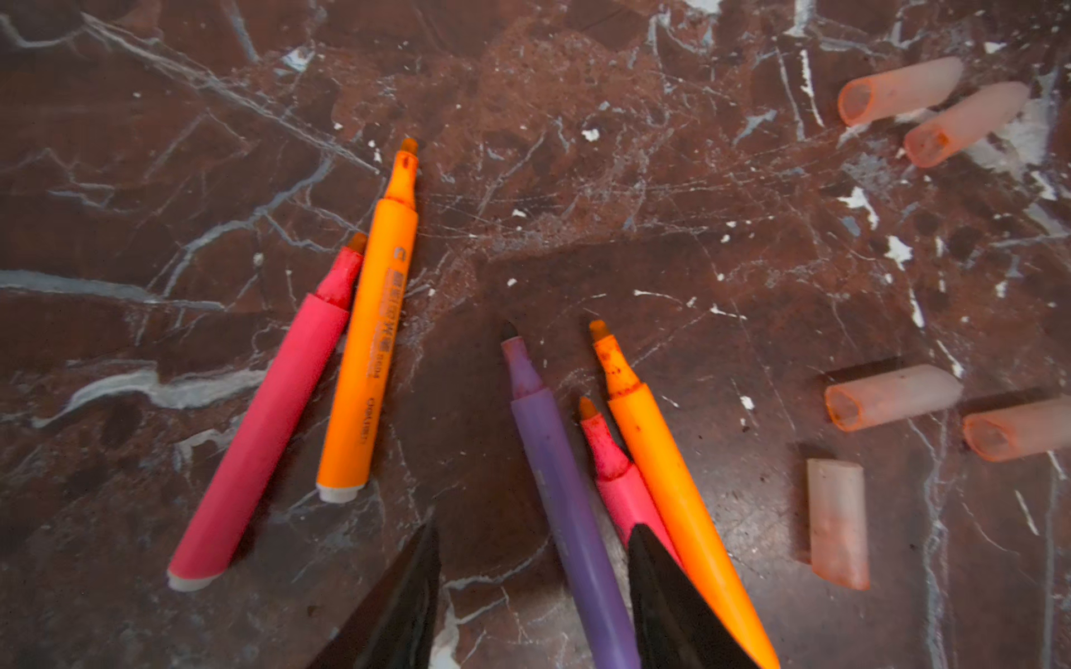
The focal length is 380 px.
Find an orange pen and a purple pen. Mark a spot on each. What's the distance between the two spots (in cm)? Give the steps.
Orange pen: at (388, 254), depth ≈ 13.2 cm
Purple pen: at (563, 493), depth ≈ 12.3 cm
Offset in the image plane ≈ 9.7 cm
Depth offset = 13.2 - 12.3 = 0.9 cm
Straight-line distance = √(offset in the image plane² + depth offset²) = √(9.7² + 0.9²) = 9.7 cm
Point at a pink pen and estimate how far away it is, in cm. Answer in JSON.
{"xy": [213, 533], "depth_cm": 12.3}
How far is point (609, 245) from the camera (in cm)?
14.6
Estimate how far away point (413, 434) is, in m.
0.14
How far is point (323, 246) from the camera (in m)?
0.15
